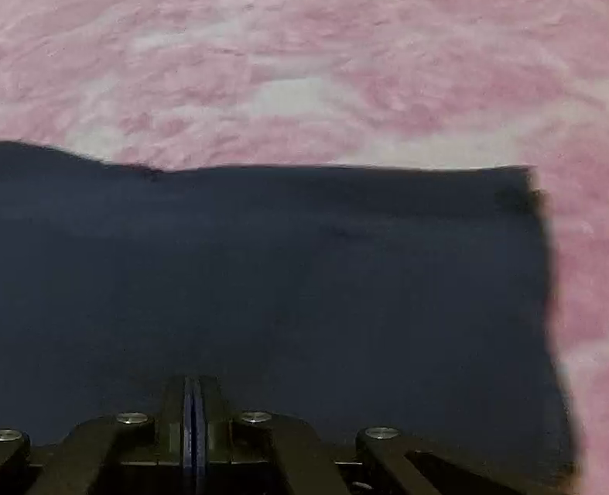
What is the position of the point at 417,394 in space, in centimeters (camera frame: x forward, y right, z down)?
(18.2, 3.9, 4.8)

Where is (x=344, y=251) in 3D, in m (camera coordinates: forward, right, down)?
(0.230, 0.016, 0.002)

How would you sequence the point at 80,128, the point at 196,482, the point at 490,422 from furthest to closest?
1. the point at 80,128
2. the point at 490,422
3. the point at 196,482

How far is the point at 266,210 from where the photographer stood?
0.251 metres

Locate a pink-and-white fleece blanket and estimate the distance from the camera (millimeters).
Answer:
(340, 28), 391 millimeters

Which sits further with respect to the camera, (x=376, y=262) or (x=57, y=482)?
(x=376, y=262)

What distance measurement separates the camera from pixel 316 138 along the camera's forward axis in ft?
1.003

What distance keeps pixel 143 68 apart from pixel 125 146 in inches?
3.90

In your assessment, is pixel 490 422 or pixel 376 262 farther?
pixel 376 262

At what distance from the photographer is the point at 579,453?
168 millimetres

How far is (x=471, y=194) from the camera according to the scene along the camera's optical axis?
0.249 metres

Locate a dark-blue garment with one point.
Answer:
(170, 276)

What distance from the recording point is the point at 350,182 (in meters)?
0.258

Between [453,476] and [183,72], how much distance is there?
0.353 meters

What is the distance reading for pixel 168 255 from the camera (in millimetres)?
228

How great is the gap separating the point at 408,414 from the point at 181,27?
0.372 metres

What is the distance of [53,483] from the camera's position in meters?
0.067

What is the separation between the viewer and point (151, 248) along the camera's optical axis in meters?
0.231
